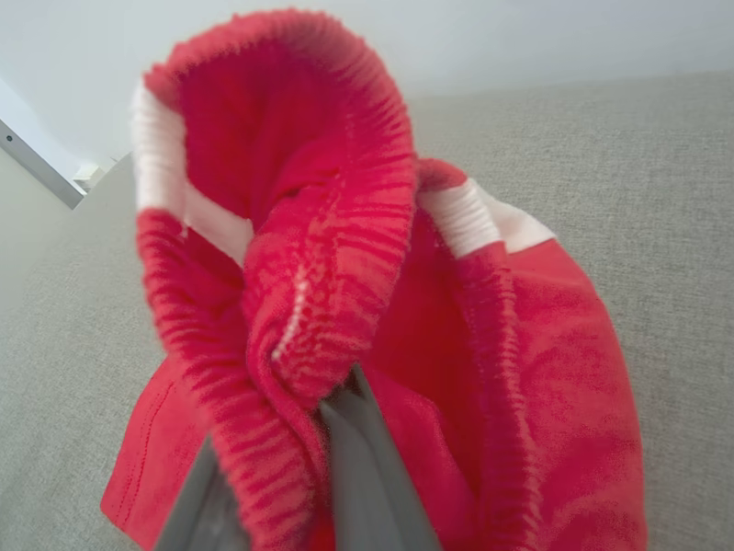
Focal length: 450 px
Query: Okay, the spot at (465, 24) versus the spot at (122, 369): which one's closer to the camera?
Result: spot at (122, 369)
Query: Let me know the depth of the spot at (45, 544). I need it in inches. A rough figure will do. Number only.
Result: 7
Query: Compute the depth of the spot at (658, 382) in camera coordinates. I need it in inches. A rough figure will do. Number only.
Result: 6
